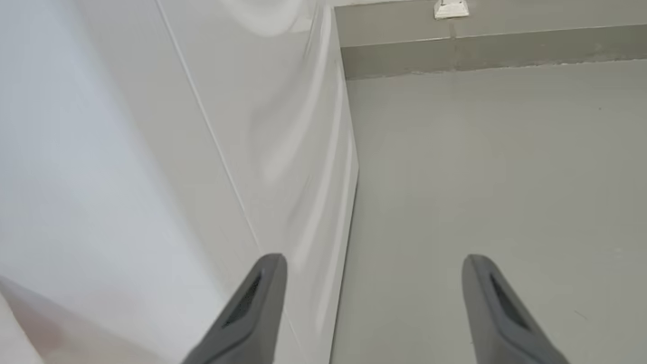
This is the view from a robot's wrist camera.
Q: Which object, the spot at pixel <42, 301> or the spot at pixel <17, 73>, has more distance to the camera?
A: the spot at pixel <42, 301>
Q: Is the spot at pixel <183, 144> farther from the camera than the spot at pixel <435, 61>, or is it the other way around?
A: the spot at pixel <435, 61>
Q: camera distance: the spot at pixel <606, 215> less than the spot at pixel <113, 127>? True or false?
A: false
